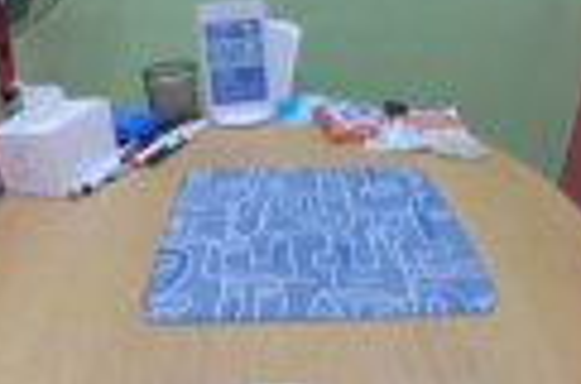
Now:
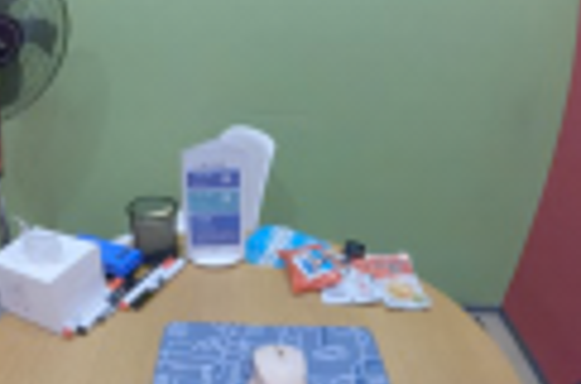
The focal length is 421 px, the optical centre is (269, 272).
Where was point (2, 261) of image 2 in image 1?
[1, 131]
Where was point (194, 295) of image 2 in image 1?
[218, 148]
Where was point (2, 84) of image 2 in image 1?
[10, 4]
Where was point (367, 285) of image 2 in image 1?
[413, 136]
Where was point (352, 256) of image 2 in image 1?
[394, 112]
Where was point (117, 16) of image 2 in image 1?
out of view
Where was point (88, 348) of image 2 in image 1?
[94, 205]
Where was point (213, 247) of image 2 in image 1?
[238, 104]
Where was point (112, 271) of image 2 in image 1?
[125, 135]
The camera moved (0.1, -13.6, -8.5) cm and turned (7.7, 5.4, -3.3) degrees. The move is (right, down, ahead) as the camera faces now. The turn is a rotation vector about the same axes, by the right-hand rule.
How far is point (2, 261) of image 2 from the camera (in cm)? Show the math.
Match in image 1: (1, 131)
Lens distortion: too large to triangulate
Depth by eye ≈ 53.1 cm
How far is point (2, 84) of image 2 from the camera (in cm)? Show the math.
Match in image 1: (10, 4)
Lens distortion: too large to triangulate
Depth by eye ≈ 86.7 cm
